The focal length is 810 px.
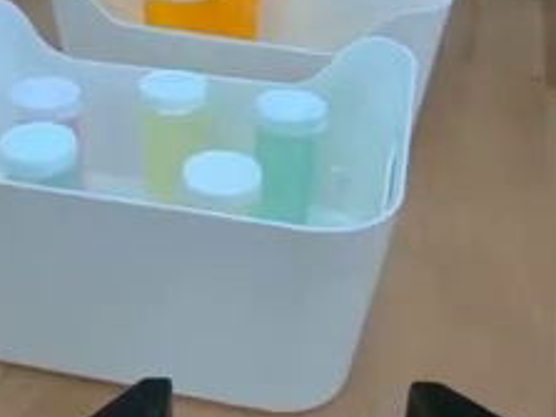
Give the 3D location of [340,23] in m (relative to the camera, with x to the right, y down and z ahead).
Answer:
(0.035, -0.108, 0.495)

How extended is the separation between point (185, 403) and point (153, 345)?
2.7 cm

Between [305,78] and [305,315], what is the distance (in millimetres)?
146

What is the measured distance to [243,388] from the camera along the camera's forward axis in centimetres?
25.7

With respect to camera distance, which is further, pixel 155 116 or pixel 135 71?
pixel 135 71

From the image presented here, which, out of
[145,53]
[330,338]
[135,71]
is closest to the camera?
[330,338]

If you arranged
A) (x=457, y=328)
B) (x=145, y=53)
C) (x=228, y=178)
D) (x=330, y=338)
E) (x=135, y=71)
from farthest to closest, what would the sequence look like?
1. (x=145, y=53)
2. (x=135, y=71)
3. (x=457, y=328)
4. (x=228, y=178)
5. (x=330, y=338)

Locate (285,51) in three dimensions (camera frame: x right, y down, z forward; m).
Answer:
(0.002, -0.066, 0.352)

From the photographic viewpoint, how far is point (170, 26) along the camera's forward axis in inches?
16.01

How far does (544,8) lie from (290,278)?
0.446 m

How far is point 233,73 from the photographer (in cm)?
36.5

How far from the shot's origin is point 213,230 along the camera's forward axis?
0.220m

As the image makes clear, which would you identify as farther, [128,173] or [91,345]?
[128,173]

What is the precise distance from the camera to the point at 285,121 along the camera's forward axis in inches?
12.00

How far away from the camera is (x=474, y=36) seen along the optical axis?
0.552 meters

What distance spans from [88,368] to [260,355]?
6.1 cm

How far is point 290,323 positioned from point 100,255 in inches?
2.32

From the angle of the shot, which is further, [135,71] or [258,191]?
[135,71]

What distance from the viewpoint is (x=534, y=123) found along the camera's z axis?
1.479 feet

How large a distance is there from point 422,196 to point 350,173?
0.060 m

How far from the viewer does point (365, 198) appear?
0.328m

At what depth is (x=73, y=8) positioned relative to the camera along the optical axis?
1.274 feet

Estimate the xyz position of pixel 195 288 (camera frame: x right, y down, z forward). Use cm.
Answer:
(-2.4, 2.3, 23.4)
